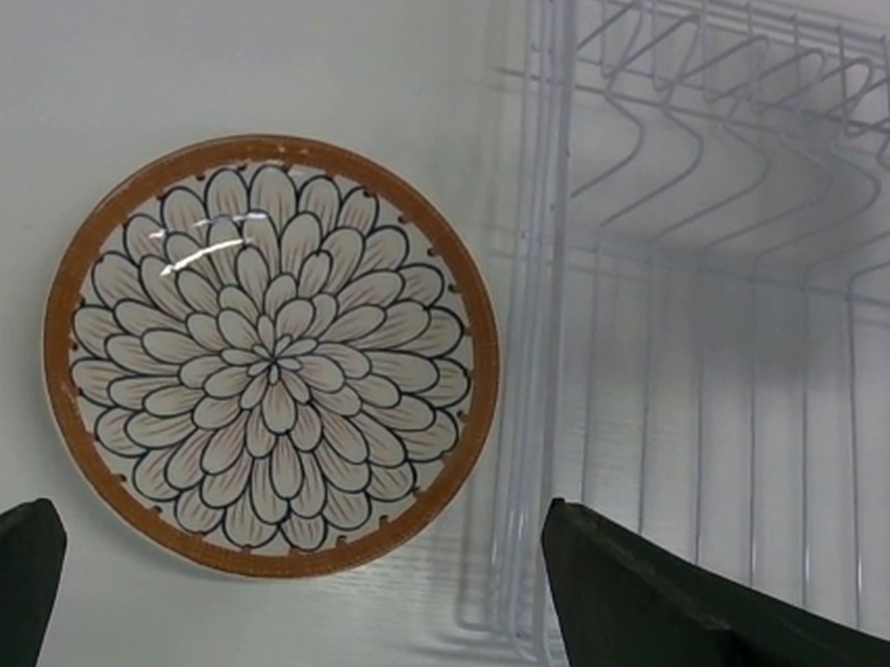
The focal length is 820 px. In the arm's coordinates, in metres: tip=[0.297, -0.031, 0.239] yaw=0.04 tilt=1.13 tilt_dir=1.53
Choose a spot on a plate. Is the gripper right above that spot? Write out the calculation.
Plate: pixel (274, 342)
Where the gripper would land: (224, 584)
Gap right in the image ~ 0.020 m
Gap up in the image ~ 0.112 m
Image right, in the arm's axes = (cos(yaw), sin(yaw)) = (cos(0.04), sin(0.04)) = (0.999, 0.040)
Image up, in the arm's axes = (-sin(yaw), cos(yaw)) = (-0.040, 0.999)
Move = gap right * image right + gap up * image up = 0.020 * (0.999, 0.040) + 0.112 * (-0.040, 0.999) = (0.015, 0.113) m
Goal = tip + move = (0.297, -0.031) + (0.015, 0.113) = (0.312, 0.082) m
Length of the move = sqrt(0.015**2 + 0.113**2) = 0.114 m
Lined up (within 0.02 m)? 0.114 >= 0.02, so no
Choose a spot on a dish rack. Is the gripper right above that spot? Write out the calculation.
Dish rack: pixel (751, 347)
Where the gripper would land: (224, 584)
Gap right in the image ~ 0.284 m
Gap up in the image ~ 0.128 m
Image right, in the arm's axes = (cos(yaw), sin(yaw)) = (cos(0.04), sin(0.04)) = (0.999, 0.040)
Image up, in the arm's axes = (-sin(yaw), cos(yaw)) = (-0.040, 0.999)
Move = gap right * image right + gap up * image up = 0.284 * (0.999, 0.040) + 0.128 * (-0.040, 0.999) = (0.279, 0.139) m
Goal = tip + move = (0.297, -0.031) + (0.279, 0.139) = (0.576, 0.108) m
Length of the move = sqrt(0.279**2 + 0.139**2) = 0.312 m
Lined up (within 0.02 m)? 0.312 >= 0.02, so no
